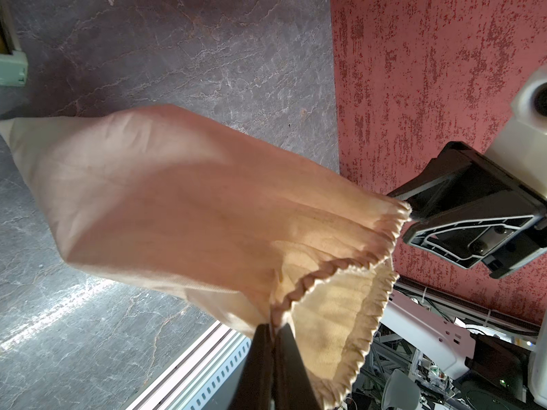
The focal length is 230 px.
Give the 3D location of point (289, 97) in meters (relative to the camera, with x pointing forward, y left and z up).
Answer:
(0.457, -0.032, 0.199)

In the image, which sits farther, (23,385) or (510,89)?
(510,89)

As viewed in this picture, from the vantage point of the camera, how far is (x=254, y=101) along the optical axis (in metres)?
0.393

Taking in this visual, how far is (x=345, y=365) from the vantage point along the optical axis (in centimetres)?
11.4

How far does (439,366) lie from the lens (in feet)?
1.144

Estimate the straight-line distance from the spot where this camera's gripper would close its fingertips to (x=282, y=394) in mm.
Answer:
33

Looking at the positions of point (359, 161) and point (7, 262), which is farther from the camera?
point (359, 161)

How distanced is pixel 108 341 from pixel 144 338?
45 millimetres

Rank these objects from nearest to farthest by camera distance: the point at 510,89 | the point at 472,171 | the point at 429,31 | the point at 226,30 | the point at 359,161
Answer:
the point at 472,171 < the point at 226,30 < the point at 510,89 < the point at 429,31 < the point at 359,161

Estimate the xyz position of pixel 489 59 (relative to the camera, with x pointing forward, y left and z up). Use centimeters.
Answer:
(43.0, -40.4, 25.5)

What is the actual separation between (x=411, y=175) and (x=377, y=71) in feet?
0.847

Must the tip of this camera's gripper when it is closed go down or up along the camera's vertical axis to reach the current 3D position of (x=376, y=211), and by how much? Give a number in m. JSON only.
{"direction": "up", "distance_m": 0.046}

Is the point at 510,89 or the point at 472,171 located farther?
the point at 510,89

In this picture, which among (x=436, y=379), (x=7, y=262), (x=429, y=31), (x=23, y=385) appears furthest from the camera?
(x=429, y=31)

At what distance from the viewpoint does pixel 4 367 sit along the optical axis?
22.2cm

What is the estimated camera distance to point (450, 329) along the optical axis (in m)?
0.370

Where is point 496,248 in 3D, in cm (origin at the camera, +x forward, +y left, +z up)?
(17.4, -16.8, -3.1)

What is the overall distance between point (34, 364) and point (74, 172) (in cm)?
22.3

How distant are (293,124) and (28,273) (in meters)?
0.438

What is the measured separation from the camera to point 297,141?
498 millimetres

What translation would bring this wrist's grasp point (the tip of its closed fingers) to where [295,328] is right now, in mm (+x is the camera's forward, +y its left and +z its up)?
(22, -11, -9)

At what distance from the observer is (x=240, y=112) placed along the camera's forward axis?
1.235 ft

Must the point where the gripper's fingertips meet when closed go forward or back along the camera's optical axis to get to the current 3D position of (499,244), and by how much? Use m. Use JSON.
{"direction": "forward", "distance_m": 0.073}

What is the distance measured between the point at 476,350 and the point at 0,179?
0.604 metres

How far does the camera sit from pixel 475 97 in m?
0.463

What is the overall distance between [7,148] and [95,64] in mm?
107

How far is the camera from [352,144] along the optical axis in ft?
2.221
